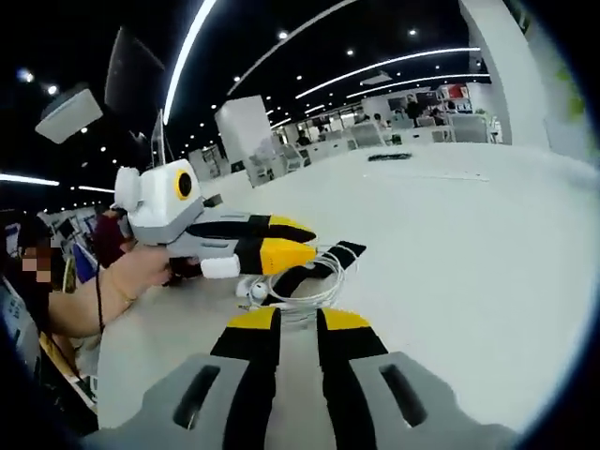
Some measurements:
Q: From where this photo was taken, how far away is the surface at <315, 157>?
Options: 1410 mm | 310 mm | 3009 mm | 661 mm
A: 3009 mm
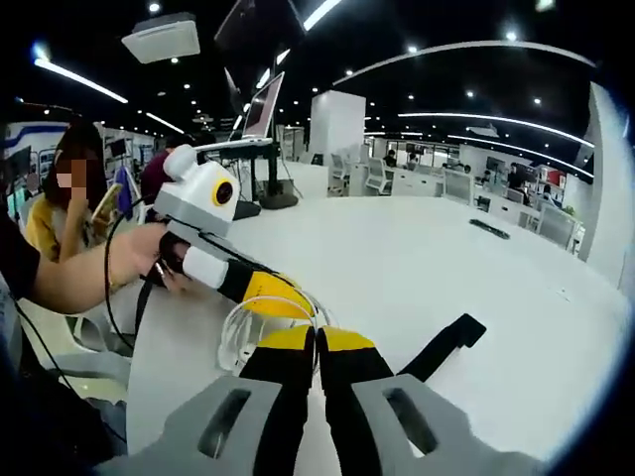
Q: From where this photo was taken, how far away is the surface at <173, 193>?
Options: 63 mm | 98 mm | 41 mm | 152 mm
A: 152 mm
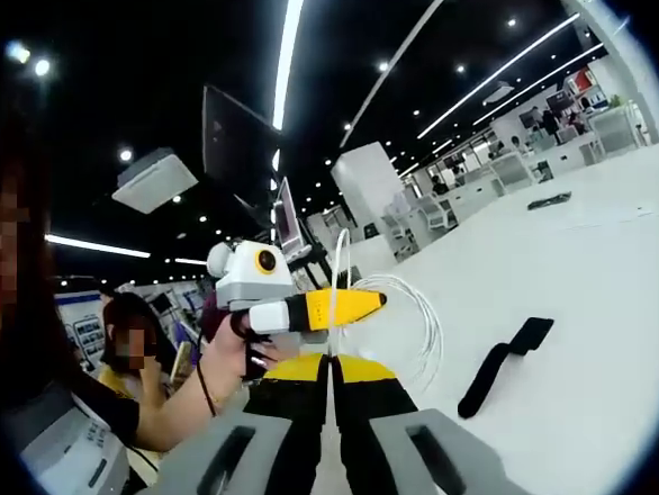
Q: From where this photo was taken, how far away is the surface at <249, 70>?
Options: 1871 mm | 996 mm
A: 1871 mm
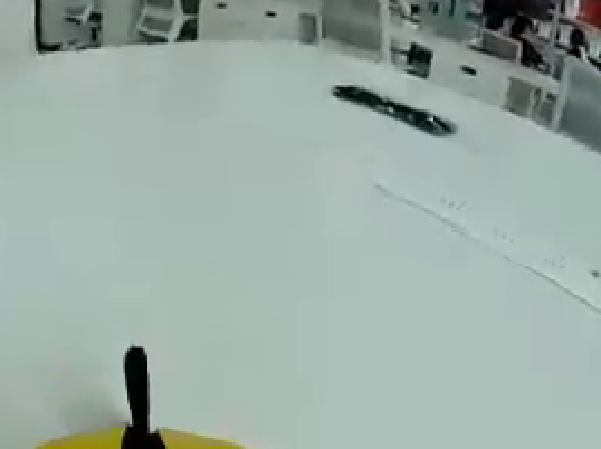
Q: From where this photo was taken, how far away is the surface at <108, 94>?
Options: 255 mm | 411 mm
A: 411 mm
